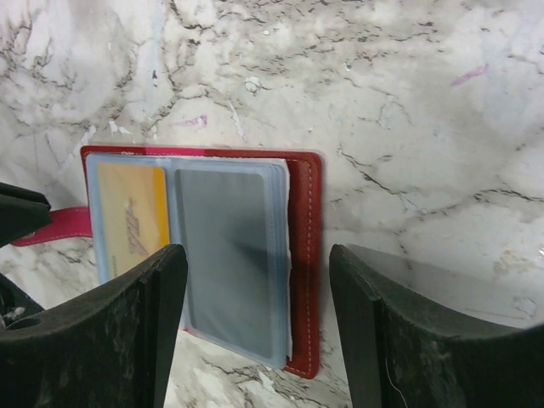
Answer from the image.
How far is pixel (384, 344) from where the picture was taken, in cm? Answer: Around 7.8 centimetres.
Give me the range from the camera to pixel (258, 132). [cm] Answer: The camera is 16.1 centimetres from pixel (258, 132).
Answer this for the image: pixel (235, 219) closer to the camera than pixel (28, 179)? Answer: yes
